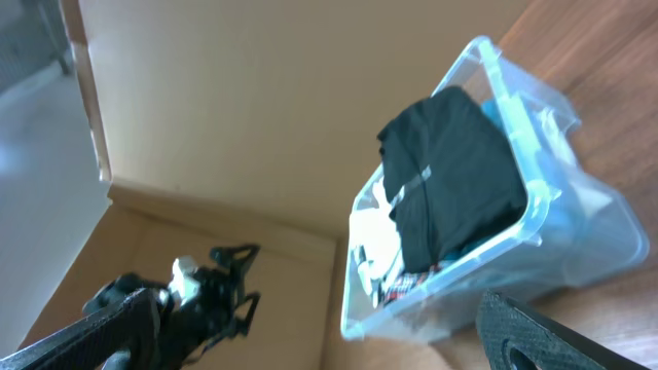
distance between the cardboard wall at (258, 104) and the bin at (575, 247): 26.3 in
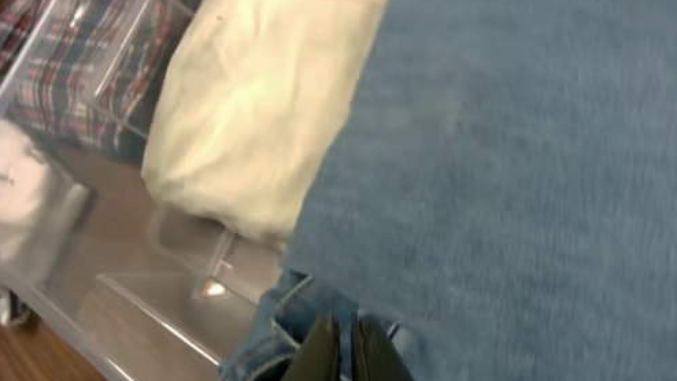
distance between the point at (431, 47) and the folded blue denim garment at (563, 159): 3.0 in
